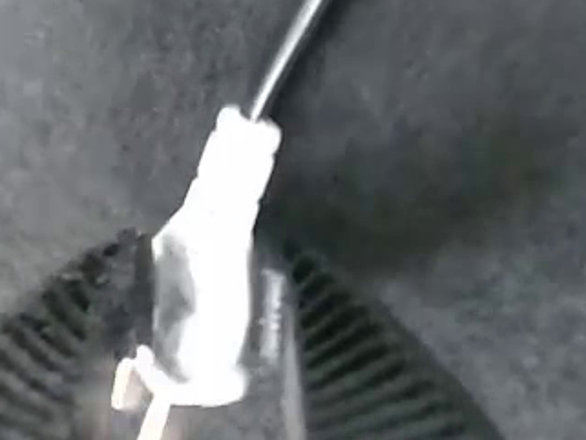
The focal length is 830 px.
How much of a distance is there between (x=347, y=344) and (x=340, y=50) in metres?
0.037

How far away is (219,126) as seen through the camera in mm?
112

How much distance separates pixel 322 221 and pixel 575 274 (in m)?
0.033

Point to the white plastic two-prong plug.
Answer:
[201,278]

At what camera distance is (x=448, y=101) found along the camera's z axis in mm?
104

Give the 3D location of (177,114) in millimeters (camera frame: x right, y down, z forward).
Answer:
(-16, -15, 114)

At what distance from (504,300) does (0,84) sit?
7.8cm

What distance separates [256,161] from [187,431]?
2.15 inches

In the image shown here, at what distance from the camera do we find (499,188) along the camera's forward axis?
0.108 metres

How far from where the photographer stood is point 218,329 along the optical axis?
0.120 m

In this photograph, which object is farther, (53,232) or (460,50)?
(53,232)

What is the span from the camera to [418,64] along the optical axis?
103 mm

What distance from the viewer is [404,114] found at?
0.349 ft

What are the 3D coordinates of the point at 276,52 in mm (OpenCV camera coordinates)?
(-2, -22, 106)

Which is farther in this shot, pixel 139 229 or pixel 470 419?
pixel 139 229

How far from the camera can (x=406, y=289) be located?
0.389ft

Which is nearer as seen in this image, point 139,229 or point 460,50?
point 460,50

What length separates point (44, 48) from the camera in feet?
0.375
